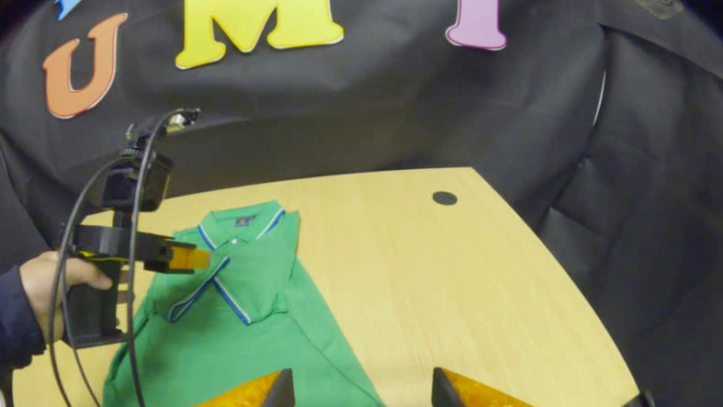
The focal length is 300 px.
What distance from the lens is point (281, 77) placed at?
0.536m

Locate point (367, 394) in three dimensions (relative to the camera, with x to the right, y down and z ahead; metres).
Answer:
(0.006, 0.230, 0.253)

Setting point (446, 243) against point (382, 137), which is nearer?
point (446, 243)

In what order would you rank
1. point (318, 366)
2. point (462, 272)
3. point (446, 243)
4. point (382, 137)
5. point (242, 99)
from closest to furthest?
point (318, 366)
point (462, 272)
point (446, 243)
point (242, 99)
point (382, 137)

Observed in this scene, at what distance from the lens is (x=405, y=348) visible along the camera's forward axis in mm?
307

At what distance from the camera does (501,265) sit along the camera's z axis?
425mm

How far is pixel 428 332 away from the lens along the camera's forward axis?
1.069 feet

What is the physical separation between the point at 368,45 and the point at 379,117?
186 mm

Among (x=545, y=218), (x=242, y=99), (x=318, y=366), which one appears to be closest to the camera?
(x=318, y=366)

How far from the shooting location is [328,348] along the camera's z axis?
1.009 feet

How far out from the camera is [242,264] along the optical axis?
445mm

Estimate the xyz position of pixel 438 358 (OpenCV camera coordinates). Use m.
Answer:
(0.092, 0.202, 0.290)

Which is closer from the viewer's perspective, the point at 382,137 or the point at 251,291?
the point at 251,291

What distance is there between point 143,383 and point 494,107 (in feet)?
2.909

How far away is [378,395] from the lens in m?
0.251

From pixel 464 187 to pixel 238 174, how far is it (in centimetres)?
53.2

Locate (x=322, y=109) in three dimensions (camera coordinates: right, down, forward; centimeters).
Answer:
(-8.0, -22.8, 59.6)

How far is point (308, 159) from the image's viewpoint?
0.674 meters

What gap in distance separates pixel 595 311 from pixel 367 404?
2.692ft

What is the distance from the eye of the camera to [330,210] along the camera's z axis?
582 mm

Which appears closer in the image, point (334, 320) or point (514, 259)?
point (334, 320)

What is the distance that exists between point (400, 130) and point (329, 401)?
604 millimetres

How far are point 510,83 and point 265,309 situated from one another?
71.9 centimetres
